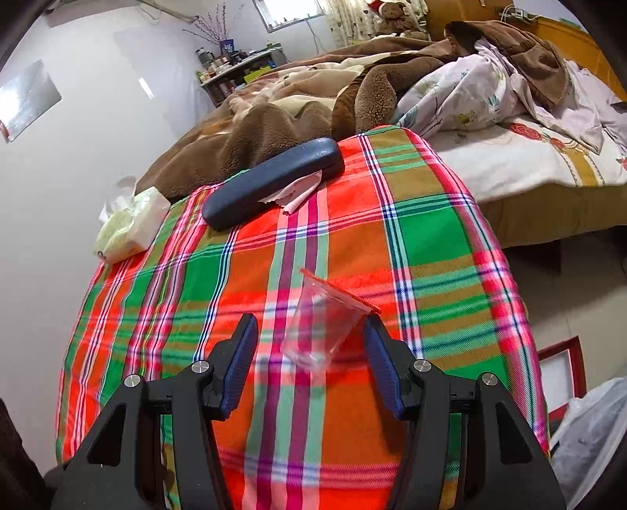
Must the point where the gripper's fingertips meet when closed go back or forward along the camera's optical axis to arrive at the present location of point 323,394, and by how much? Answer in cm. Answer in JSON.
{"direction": "back", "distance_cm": 1.9}

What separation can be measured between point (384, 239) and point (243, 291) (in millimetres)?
105

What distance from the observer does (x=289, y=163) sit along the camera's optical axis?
0.685 feet

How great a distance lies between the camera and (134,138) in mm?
1047

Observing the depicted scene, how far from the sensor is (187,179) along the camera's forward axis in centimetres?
38.7

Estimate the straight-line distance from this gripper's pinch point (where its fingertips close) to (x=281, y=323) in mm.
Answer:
23

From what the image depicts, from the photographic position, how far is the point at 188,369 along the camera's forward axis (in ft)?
0.24

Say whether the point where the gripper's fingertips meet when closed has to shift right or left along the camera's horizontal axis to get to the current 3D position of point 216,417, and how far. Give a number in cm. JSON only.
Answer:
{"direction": "left", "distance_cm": 3.1}

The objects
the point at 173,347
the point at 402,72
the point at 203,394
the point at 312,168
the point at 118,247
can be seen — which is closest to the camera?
the point at 203,394

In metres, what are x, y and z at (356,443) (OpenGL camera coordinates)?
(0.023, -0.087, -0.089)

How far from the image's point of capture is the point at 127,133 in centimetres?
98.8

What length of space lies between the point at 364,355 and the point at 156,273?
9.22 inches

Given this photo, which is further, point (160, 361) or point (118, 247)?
point (118, 247)

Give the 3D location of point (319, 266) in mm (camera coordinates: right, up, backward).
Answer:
(8, -4, -161)

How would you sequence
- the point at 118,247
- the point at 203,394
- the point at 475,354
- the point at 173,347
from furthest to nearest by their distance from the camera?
the point at 118,247 > the point at 173,347 > the point at 475,354 > the point at 203,394

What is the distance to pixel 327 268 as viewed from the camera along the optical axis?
0.16m

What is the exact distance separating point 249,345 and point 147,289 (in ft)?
0.64

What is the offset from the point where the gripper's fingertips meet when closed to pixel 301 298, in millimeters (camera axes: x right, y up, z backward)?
(-5, 13, -20)

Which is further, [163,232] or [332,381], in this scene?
[163,232]

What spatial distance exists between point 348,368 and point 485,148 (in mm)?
449

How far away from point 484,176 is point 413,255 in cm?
30.7

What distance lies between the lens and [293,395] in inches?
4.52

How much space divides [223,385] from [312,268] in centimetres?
10.4

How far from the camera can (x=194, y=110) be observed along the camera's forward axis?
1558 millimetres

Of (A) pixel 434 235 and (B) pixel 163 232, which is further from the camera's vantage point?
(B) pixel 163 232

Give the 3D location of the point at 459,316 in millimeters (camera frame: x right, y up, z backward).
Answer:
(80, -29, -107)

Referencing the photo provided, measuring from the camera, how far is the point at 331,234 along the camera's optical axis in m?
0.17
